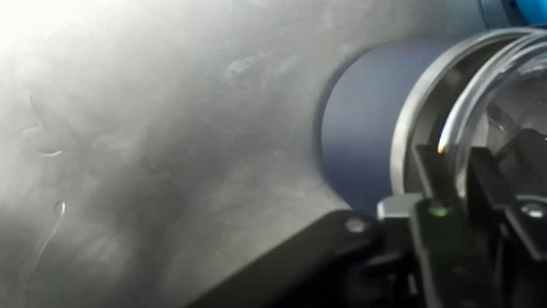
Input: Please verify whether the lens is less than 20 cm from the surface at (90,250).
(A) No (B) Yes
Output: A
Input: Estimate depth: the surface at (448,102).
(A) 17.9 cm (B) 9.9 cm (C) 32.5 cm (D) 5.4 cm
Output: A
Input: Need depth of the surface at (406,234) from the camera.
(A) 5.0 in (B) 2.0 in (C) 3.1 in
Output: A
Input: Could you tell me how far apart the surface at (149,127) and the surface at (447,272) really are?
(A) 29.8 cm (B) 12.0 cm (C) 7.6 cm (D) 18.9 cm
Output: D
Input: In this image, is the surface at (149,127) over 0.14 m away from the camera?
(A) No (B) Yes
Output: B
